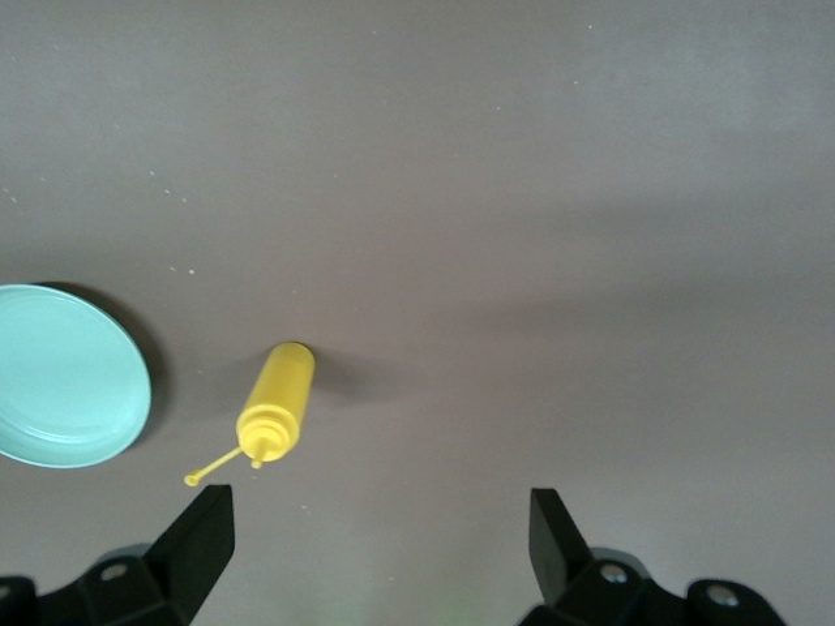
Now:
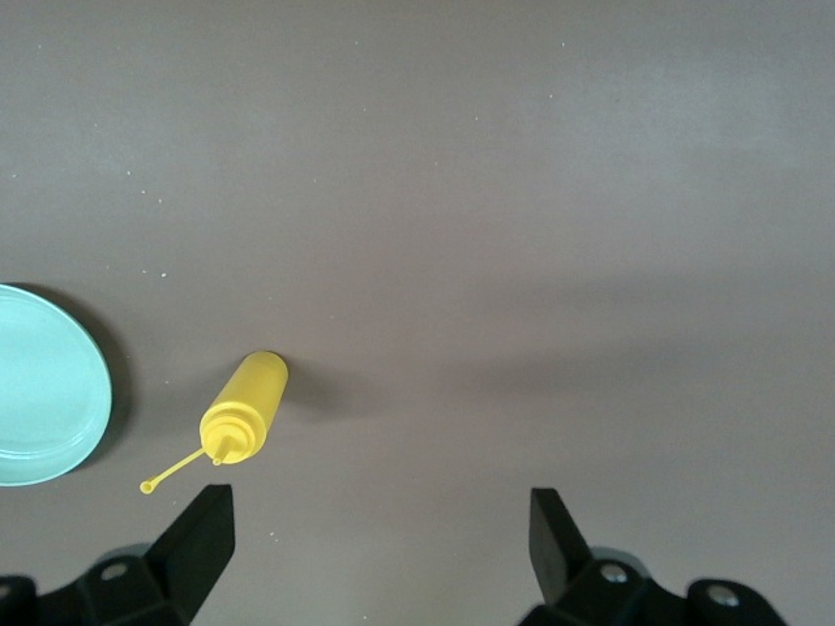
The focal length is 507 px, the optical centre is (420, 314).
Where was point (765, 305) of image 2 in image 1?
[788, 290]
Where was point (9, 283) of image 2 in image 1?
[46, 282]
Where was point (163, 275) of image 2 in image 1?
[191, 272]
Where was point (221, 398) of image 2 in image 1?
[254, 397]
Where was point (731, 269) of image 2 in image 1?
[755, 255]
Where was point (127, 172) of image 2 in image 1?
[150, 172]
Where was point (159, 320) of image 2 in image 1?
[190, 314]
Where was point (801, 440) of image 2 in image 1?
[817, 419]
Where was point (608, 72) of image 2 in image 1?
[637, 54]
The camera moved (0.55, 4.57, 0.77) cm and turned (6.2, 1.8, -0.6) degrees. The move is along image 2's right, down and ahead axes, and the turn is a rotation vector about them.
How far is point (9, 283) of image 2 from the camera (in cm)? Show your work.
Same point in image 1: (46, 282)
Lens distortion: small
Without the rotation = (46, 282) rotated by (-6.2, -1.8, 0.6) degrees = (21, 333)
Shift in y = 333 - 283 = 50 px
Pixels from centre = 333 - 314 = 19 px
Depth = (focal length * move down - pixels from centre * move ahead) / shift = (507 * 4.57 - 19 * 0.77) / 50 = (2316.99 - 14.63) / 50 = 2302.36 / 50 = 46.0 cm
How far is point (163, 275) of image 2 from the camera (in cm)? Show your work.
Same point in image 1: (191, 272)
Lens distortion: small
Without the rotation = (191, 272) rotated by (-6.2, -1.8, 0.6) degrees = (173, 324)
Shift in y = 324 - 275 = 49 px
Pixels from centre = 324 - 314 = 10 px
Depth = (focal length * move down - pixels from centre * move ahead) / shift = (507 * 4.57 - 10 * 0.77) / 49 = (2316.99 - 7.7) / 49 = 2309.29 / 49 = 47.1 cm
